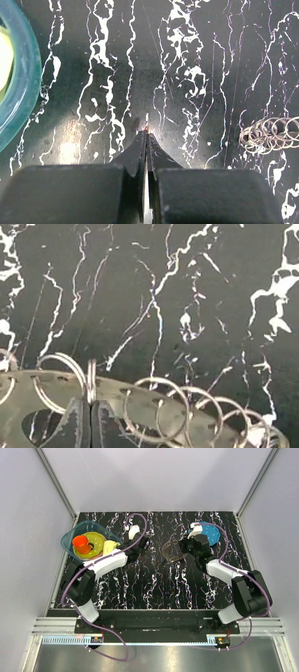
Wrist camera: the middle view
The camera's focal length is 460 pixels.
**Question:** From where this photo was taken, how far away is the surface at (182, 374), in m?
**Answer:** 0.289 metres from the camera.

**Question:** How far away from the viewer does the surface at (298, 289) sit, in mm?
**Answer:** The camera is 296 millimetres from the surface at (298, 289).

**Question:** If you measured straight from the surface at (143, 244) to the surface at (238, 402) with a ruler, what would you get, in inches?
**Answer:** Estimated: 5.2 inches.

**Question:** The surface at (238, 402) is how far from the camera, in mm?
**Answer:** Approximately 276 millimetres.

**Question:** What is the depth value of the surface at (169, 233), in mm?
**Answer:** The surface at (169, 233) sits about 330 millimetres away.

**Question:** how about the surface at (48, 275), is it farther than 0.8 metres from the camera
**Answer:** No.

